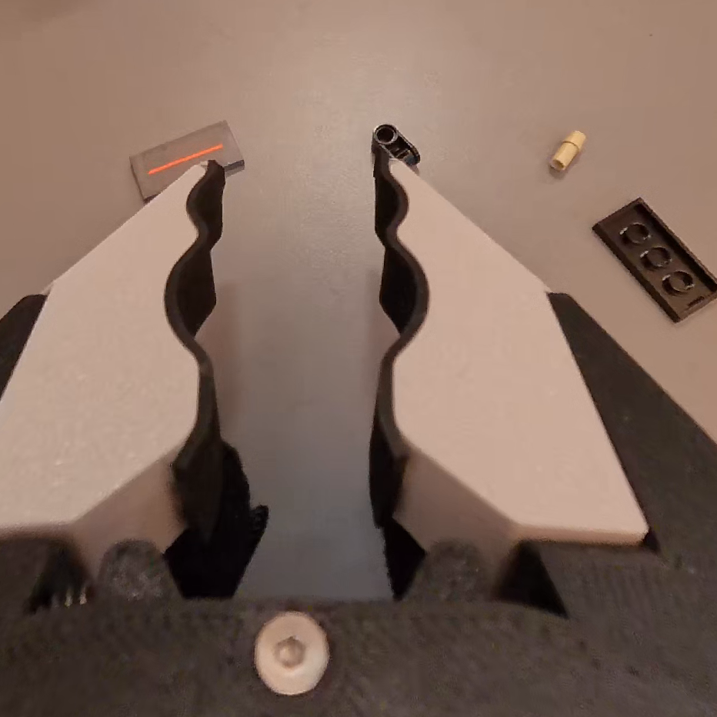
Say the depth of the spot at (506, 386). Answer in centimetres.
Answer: 8.3
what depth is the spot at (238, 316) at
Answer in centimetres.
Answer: 17.0
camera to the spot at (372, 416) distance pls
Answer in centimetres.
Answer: 16.5
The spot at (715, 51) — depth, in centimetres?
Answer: 19.0
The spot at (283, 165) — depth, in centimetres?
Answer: 17.9
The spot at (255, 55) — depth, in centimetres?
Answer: 18.8
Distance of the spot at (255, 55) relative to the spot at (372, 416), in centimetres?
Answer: 12.1
